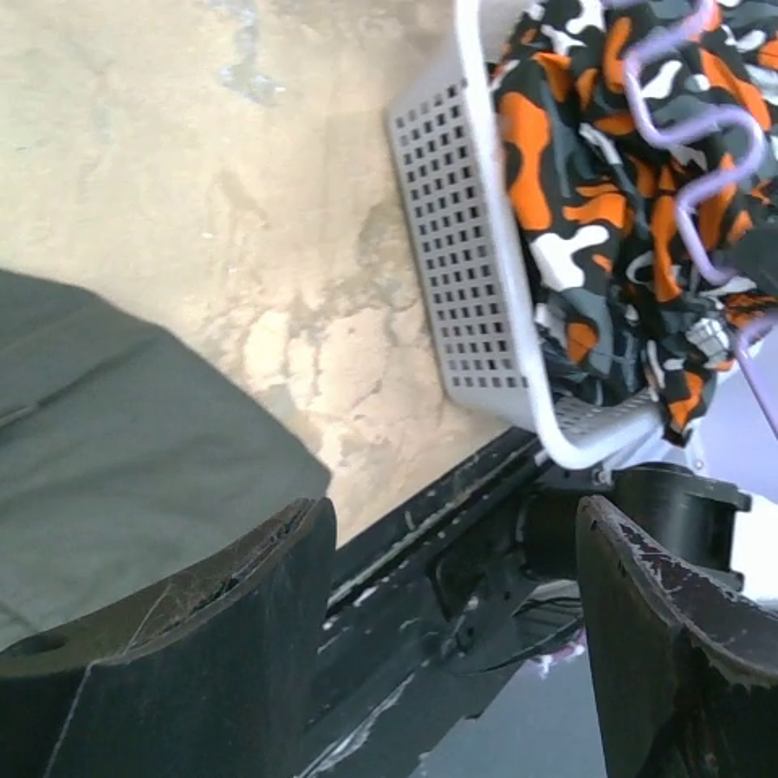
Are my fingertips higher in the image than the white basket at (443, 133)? no
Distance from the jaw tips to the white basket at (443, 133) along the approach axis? 27.3 cm
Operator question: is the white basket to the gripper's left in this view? yes
